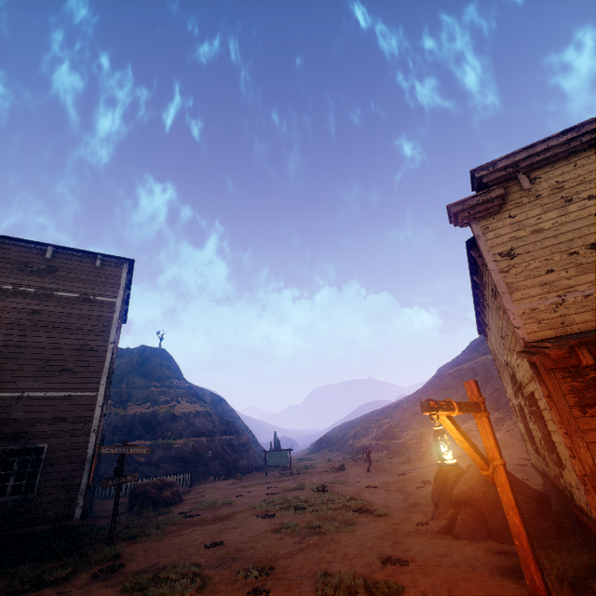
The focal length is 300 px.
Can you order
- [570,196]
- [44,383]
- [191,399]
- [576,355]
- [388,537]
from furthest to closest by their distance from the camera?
[191,399] → [44,383] → [388,537] → [570,196] → [576,355]

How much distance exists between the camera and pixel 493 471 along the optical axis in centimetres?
418

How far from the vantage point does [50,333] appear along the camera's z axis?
1158 cm

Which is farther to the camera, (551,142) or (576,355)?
(551,142)

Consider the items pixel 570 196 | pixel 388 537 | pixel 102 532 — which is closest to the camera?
pixel 570 196

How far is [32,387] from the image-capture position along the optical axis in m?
10.6

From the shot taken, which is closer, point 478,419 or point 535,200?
point 478,419

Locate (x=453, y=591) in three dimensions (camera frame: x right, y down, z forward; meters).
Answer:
(2.91, 5.52, 5.59)

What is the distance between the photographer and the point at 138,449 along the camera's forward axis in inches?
451

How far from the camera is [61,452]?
10.3 meters

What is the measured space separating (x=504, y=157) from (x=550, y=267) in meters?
3.12

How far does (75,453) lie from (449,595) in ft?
38.4

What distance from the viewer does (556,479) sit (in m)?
7.97

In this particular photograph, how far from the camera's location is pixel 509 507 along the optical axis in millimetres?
3973

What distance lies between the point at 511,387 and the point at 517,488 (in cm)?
373

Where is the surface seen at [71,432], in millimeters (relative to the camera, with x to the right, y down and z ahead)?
(-8115, 4815, 10664)

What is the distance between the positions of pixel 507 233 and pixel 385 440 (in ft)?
128

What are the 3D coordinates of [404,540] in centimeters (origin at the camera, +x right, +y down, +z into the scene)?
(303, 690, 848)

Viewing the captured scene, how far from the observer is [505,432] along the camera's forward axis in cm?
2288

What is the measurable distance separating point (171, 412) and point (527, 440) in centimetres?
3319

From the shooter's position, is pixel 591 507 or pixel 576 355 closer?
pixel 576 355

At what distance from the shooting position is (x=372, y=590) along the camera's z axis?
5668 millimetres

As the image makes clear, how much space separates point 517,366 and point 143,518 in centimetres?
1693
